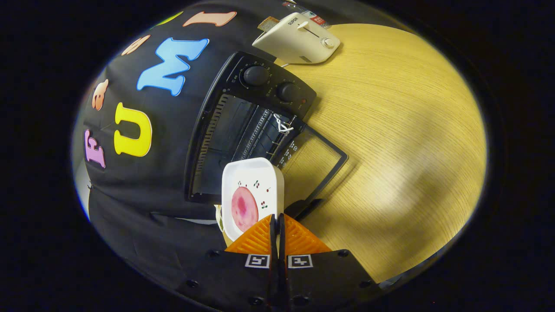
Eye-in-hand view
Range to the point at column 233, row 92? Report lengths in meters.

It's about 0.176m away.

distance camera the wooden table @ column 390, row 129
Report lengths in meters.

I'd estimate 0.135m.

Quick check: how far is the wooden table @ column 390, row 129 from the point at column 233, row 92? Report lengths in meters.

My estimate is 0.228m.

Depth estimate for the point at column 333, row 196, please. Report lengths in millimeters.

187mm from the camera.

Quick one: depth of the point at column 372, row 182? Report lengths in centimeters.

About 14.7cm from the camera.

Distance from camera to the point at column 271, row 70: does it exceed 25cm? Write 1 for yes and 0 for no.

0

